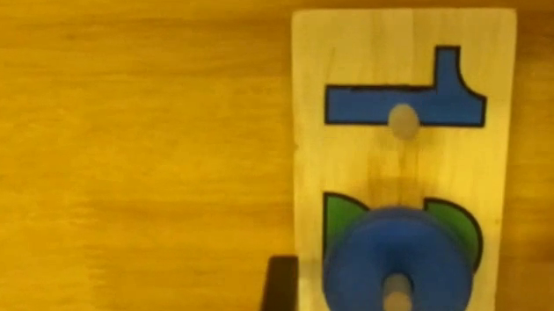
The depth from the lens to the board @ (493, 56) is 0.16 m.
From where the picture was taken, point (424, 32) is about 0.16 m away.
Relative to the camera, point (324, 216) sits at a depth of 0.17 m.
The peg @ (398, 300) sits 0.15 m from the camera.
